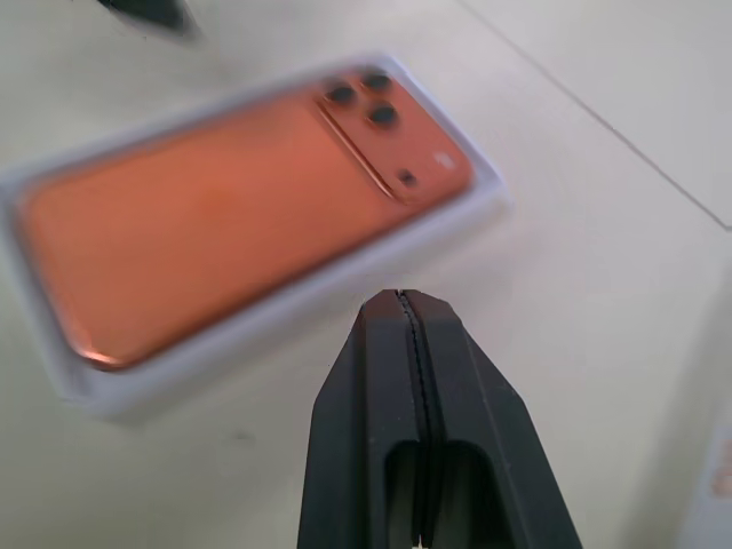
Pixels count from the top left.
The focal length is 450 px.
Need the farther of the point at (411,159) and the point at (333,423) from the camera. the point at (411,159)
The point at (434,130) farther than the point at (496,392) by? around 128 millimeters
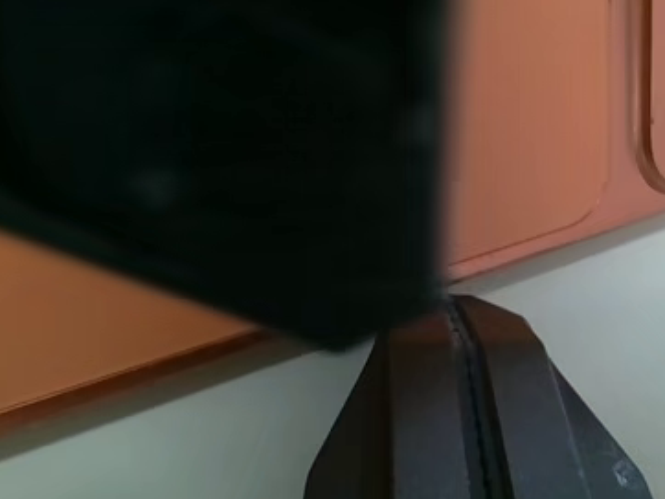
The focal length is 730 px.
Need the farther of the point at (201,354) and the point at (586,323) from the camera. the point at (586,323)
